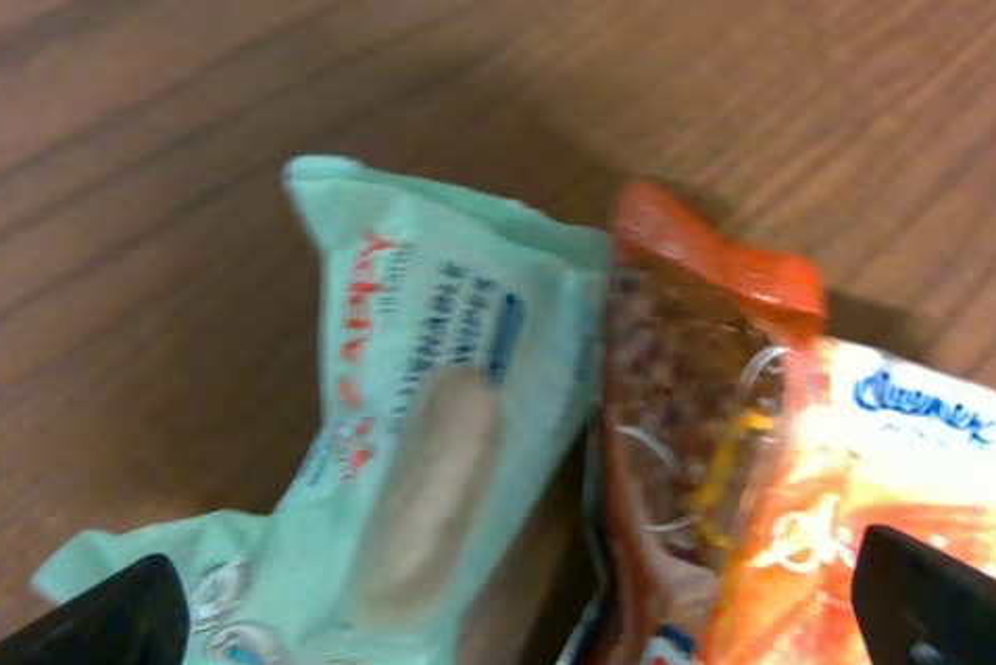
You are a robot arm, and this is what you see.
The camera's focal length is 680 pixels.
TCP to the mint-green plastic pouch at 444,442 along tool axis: 2.5 cm
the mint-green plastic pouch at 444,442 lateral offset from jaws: 0.9 cm to the left
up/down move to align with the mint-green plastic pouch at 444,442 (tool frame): 1.1 cm up
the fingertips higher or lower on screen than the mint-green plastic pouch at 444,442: lower
